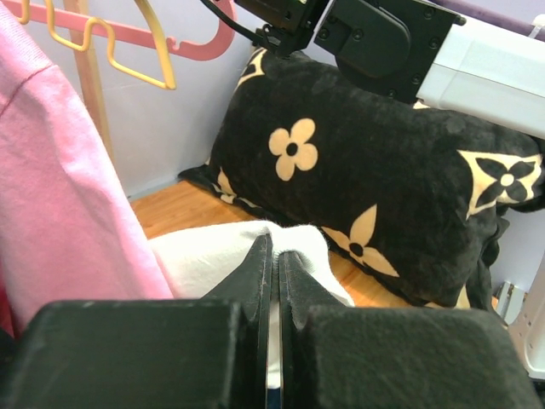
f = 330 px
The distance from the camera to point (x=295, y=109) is 24.3 inches.
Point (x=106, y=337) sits 1.2 inches from the camera.
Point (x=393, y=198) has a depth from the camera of 20.9 inches.
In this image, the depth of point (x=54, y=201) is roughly 6.8 inches.
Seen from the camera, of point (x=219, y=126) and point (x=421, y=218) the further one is point (x=219, y=126).
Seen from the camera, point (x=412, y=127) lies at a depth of 21.0 inches.
